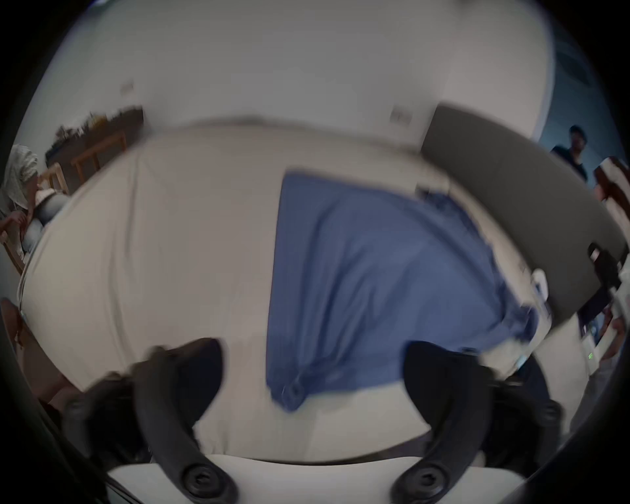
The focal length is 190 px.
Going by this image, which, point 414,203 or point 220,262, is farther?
point 414,203

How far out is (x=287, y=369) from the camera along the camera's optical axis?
0.590ft

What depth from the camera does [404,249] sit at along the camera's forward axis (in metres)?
0.328

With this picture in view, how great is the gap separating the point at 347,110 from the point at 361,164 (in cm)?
81.5

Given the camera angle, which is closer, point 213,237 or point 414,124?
point 213,237

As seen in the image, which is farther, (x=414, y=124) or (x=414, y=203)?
(x=414, y=124)

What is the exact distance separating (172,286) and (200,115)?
138.4cm

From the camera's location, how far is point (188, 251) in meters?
0.253

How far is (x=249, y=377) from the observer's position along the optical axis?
0.550 feet

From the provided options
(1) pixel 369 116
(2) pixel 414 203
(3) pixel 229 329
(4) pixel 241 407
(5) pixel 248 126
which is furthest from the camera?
(1) pixel 369 116

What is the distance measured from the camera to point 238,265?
25.7 cm

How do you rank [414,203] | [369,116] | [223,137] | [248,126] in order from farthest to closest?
[369,116]
[248,126]
[223,137]
[414,203]

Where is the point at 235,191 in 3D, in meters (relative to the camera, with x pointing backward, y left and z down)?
(-0.371, 0.174, -0.135)

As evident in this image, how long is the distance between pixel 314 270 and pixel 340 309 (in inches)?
2.75

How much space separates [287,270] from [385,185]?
16.77 inches

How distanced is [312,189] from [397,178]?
0.362 metres

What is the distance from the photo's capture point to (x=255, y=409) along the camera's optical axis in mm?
145

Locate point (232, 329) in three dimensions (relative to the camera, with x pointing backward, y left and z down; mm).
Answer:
(-199, 100, 91)

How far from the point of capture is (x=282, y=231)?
315 millimetres

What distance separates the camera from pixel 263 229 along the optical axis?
0.311 m

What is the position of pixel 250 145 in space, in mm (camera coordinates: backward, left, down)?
(-563, 227, -377)

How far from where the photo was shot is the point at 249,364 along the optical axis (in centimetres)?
17.7

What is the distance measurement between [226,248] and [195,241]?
6.0 cm
